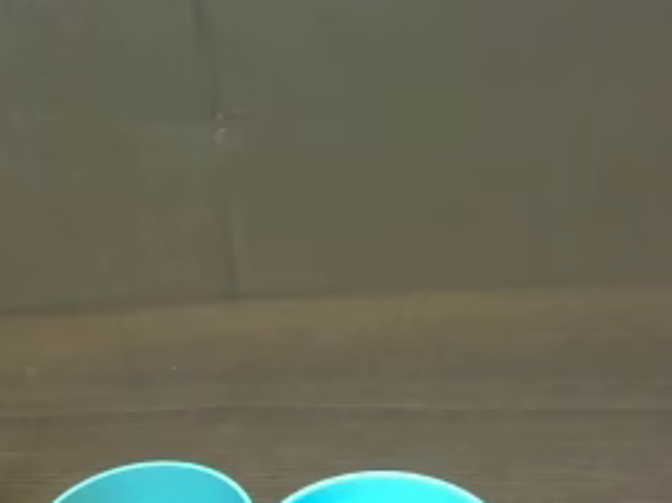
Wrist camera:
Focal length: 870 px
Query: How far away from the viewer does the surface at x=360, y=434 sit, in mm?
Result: 465
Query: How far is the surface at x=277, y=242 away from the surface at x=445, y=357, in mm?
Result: 150
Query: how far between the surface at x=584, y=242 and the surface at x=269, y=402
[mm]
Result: 246
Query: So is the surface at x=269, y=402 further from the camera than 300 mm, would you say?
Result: Yes
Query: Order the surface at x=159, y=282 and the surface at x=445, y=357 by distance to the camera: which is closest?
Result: surface at x=445, y=357
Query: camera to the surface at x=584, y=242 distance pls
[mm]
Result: 610
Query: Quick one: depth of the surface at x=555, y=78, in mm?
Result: 572
